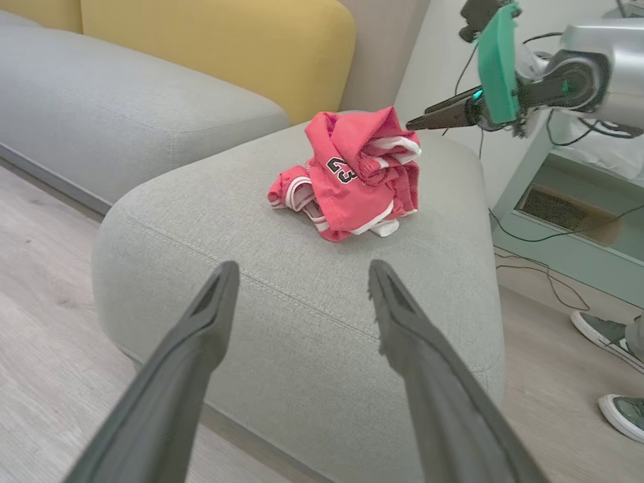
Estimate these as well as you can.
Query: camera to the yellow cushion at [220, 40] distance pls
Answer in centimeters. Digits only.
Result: 111.7
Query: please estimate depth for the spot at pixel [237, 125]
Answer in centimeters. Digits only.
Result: 82.3
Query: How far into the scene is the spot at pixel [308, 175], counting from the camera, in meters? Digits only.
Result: 0.405
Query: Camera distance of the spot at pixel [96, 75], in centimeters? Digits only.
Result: 77.7
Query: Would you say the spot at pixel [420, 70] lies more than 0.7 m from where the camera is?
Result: Yes
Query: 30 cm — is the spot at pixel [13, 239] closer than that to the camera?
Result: No
